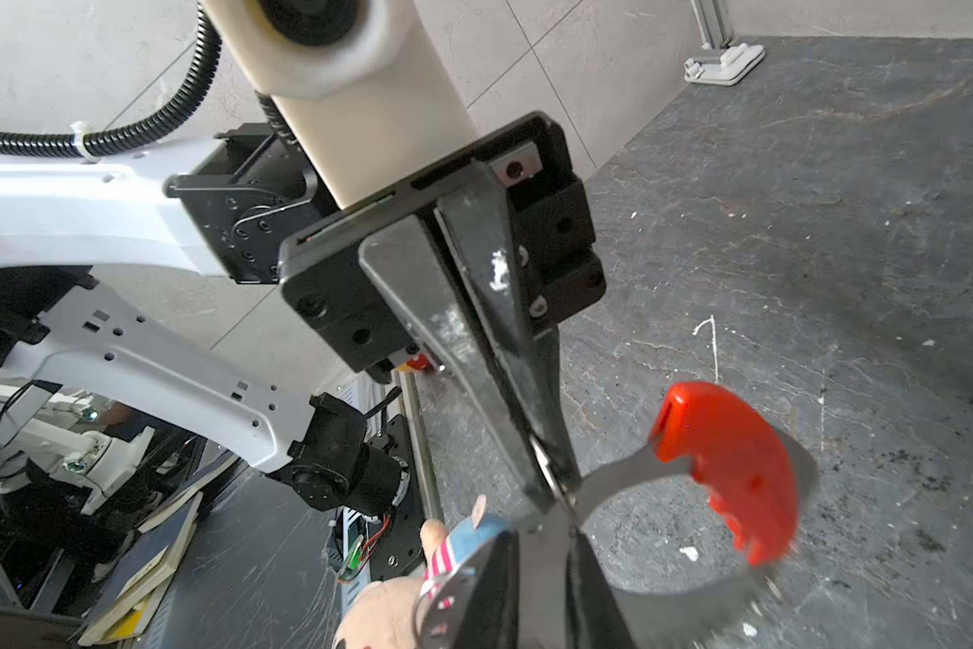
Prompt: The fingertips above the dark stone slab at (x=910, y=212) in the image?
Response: no

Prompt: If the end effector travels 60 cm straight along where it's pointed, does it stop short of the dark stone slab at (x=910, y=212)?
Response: no

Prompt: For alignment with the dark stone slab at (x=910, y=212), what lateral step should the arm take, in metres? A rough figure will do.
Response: right by 0.32 m

